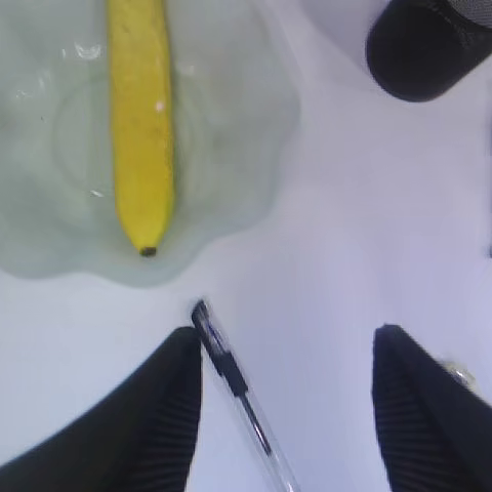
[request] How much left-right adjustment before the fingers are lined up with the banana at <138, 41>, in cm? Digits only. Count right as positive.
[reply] -9.2
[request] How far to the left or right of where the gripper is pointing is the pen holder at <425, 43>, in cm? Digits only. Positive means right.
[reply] +8.9
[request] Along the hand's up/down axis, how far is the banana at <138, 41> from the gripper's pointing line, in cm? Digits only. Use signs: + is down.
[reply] -6.8
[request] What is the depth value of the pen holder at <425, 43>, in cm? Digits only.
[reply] 32.4
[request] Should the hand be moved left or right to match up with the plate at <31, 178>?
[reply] left
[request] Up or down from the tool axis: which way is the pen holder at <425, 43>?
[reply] up
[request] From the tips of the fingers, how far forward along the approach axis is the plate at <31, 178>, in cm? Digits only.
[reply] 22.2
